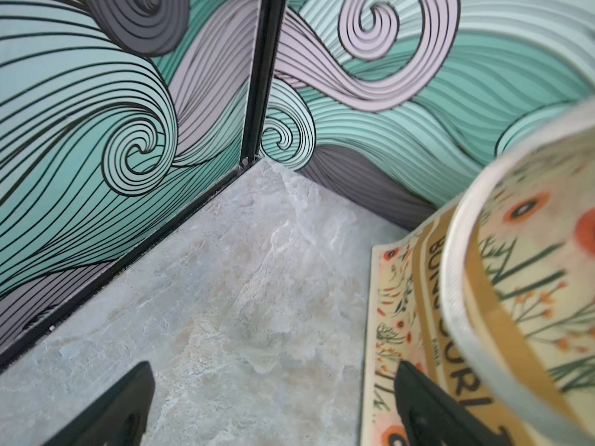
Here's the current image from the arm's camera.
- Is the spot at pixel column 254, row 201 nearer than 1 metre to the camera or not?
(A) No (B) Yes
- (B)
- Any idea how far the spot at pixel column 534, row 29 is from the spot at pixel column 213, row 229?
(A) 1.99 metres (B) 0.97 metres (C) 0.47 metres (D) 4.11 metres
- (C)
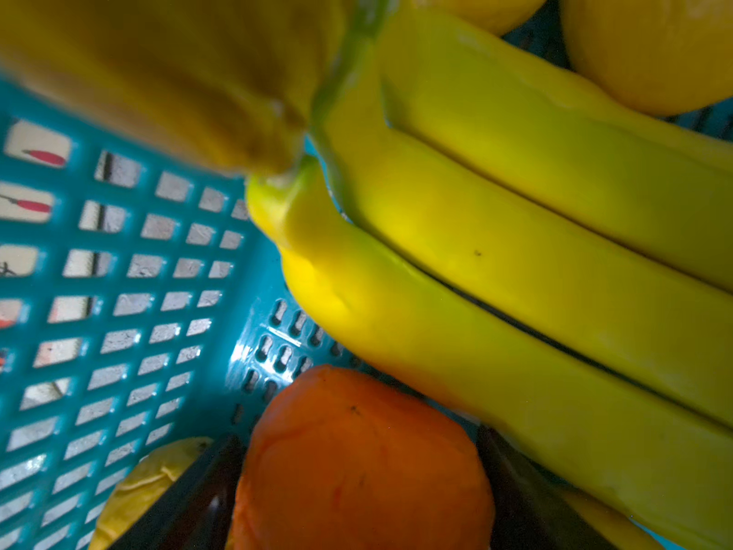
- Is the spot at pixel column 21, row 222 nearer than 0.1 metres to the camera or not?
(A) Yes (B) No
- (A)
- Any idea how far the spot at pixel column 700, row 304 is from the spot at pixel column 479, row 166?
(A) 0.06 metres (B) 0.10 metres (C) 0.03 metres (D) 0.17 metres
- (A)
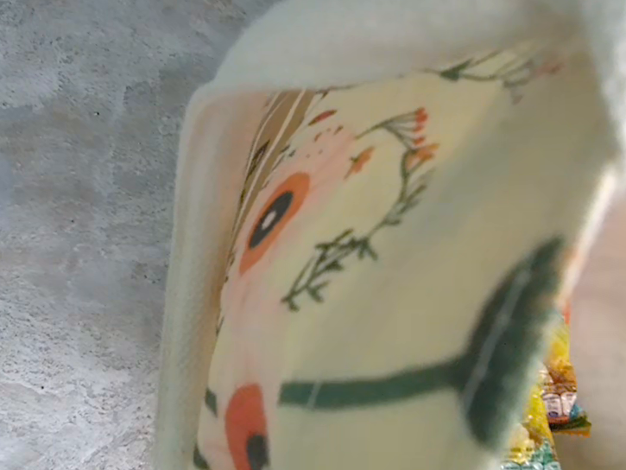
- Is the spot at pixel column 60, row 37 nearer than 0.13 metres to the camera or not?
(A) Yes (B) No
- (B)
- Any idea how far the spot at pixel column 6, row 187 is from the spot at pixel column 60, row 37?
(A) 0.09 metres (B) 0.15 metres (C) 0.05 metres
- (A)
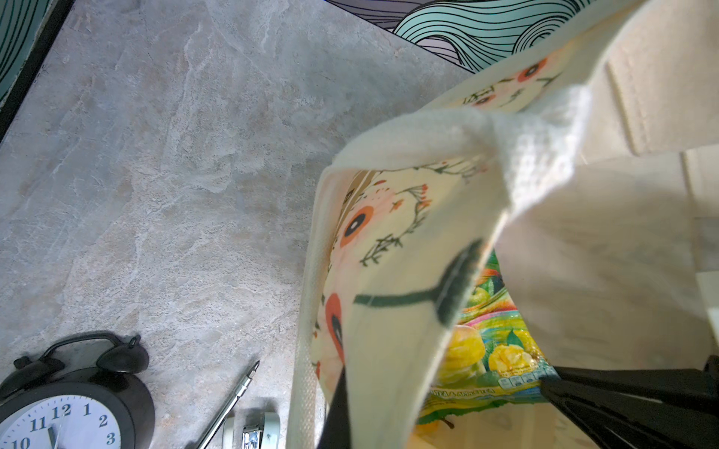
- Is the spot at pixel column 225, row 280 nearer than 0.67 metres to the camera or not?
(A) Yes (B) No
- (A)
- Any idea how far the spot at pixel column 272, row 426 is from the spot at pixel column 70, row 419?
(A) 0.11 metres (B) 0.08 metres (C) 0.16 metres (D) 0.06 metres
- (C)
